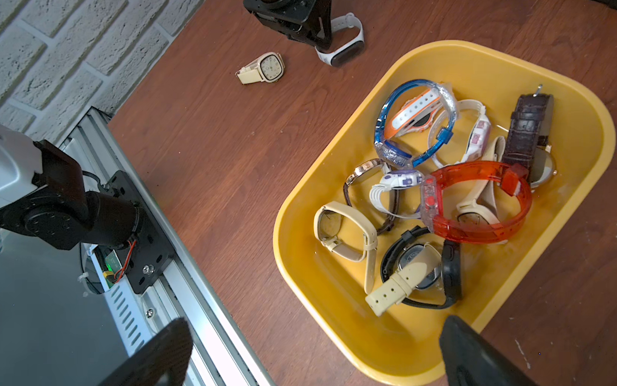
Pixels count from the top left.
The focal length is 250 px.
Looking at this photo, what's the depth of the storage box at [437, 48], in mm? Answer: approximately 215 millimetres
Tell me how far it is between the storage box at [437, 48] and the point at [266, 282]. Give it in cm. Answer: approximately 27.5 centimetres
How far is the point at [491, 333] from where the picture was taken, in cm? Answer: approximately 20.2 centimetres
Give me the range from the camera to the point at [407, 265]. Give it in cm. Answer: approximately 19.1 centimetres
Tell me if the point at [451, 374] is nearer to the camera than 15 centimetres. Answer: yep
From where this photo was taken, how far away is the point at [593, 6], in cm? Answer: approximately 23.9 centimetres
